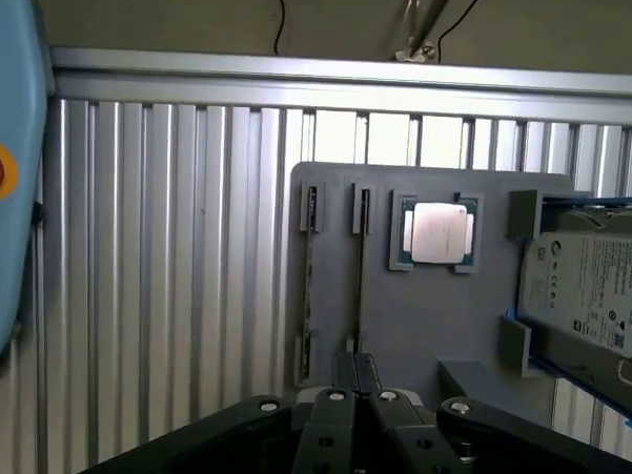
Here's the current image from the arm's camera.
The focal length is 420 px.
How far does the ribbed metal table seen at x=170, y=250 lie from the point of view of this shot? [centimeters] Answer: 31.4 cm
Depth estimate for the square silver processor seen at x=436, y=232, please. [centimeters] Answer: 29.1 cm
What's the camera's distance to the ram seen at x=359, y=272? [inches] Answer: 12.0 in
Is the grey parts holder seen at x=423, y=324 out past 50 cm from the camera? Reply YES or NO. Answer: NO
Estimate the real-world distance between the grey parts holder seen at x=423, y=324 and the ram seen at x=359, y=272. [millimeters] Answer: 62 mm
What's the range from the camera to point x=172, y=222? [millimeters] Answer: 314 mm
